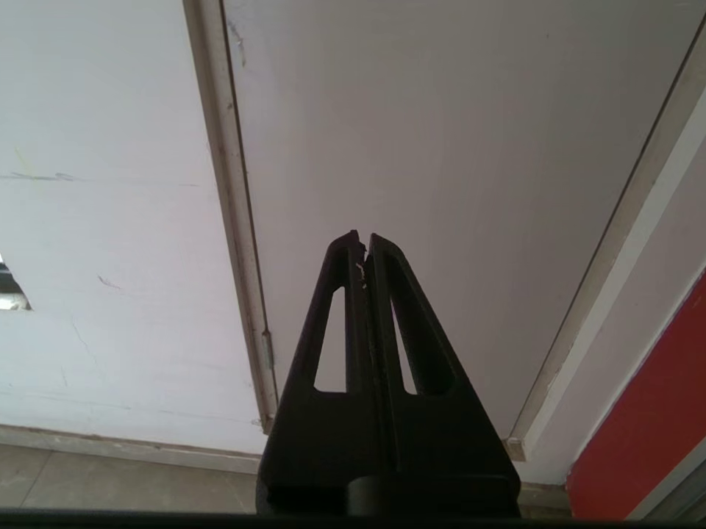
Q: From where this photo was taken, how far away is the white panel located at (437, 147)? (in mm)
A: Close to 617 millimetres.
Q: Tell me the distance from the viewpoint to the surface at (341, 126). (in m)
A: Its depth is about 0.607 metres.
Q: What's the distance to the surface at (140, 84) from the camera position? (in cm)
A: About 55.4 centimetres.
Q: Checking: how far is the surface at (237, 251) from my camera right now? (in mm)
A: Somewhere near 737 millimetres.
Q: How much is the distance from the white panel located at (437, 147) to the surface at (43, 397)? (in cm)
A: Just about 101.5 centimetres.
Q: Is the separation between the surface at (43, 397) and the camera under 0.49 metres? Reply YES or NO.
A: NO.
